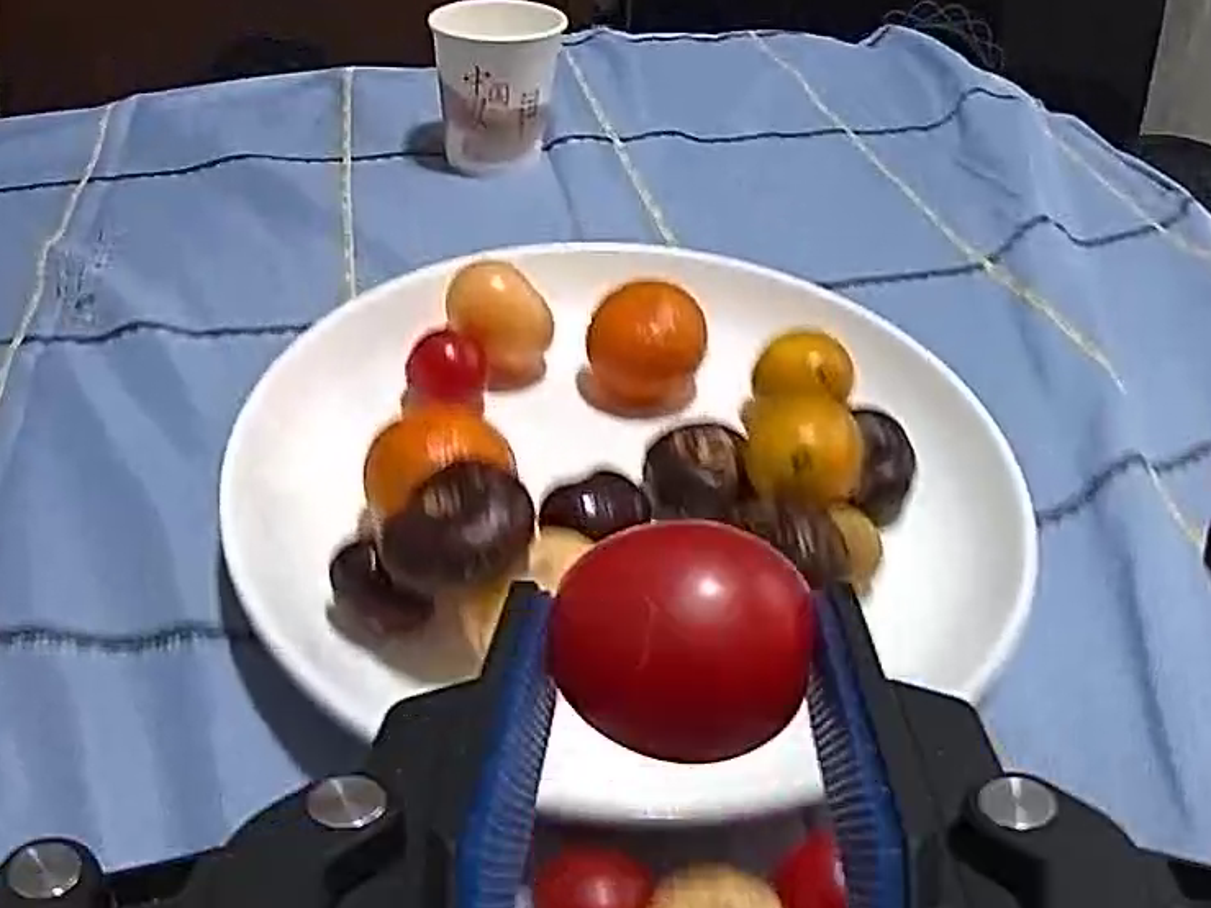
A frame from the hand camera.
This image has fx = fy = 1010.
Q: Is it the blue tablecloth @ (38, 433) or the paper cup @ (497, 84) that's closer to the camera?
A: the blue tablecloth
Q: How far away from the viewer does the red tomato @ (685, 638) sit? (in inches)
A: about 4.2 inches
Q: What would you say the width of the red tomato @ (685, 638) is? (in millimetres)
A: about 30 millimetres
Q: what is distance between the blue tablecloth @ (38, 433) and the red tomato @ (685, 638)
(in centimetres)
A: about 33.4 centimetres
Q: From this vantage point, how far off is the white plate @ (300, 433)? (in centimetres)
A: about 32.1 centimetres
